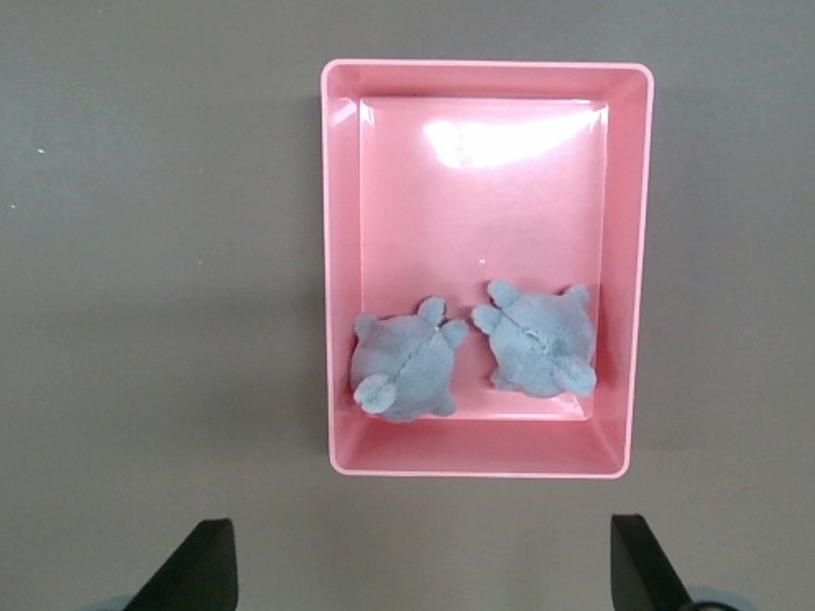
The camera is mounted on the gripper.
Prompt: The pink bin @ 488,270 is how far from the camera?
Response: It's 58.4 centimeters away.

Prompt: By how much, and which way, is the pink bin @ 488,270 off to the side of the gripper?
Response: 3.6 centimeters right or so.

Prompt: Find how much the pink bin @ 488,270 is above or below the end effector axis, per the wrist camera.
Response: I'd say 3.5 centimeters up.

